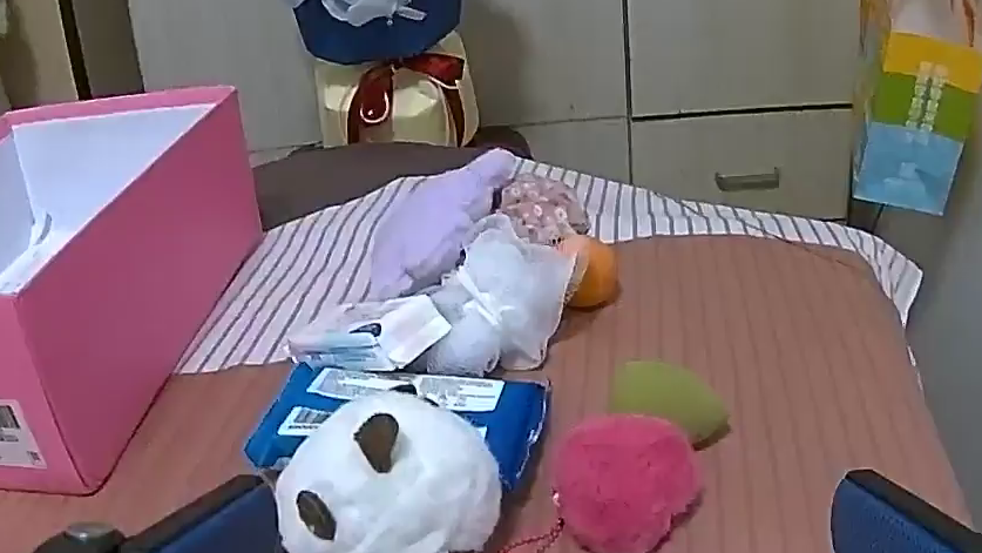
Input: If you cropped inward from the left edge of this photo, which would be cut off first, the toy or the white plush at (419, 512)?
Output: The white plush
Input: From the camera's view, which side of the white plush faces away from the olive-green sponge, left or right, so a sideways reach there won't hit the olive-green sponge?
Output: Left
